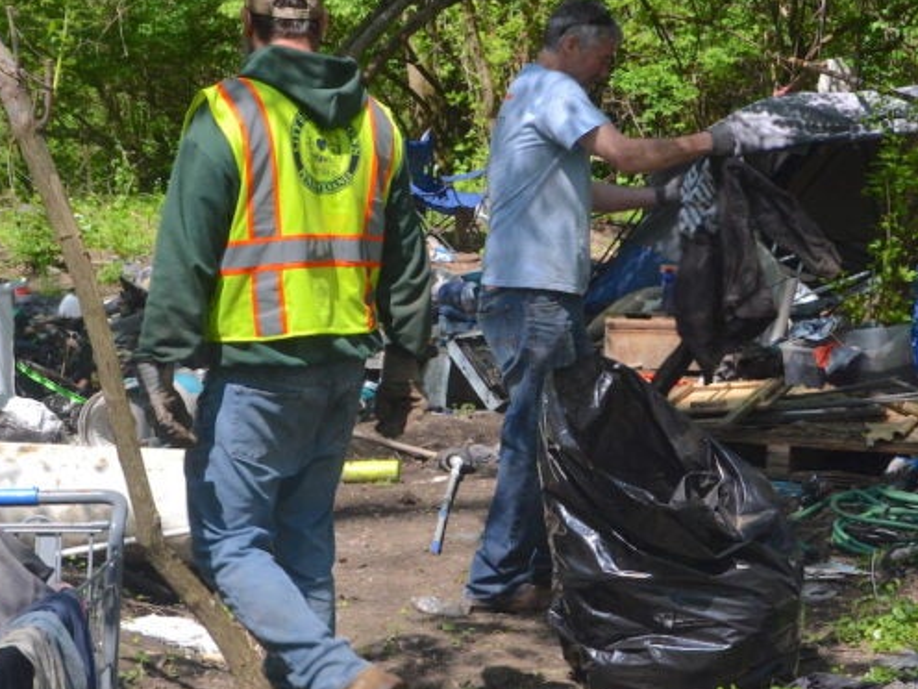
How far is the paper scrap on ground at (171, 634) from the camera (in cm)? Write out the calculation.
Endpoints: (120, 622), (222, 658)
Real size ≈ 37.2 cm
Size in the image = √((222 - 120)² + (658 - 622)²) = 108 px
Focal length ≈ 1910 px
Depth = focal length · real size / size in the image = 1910 · 37.2 / 108 = 657.9 cm
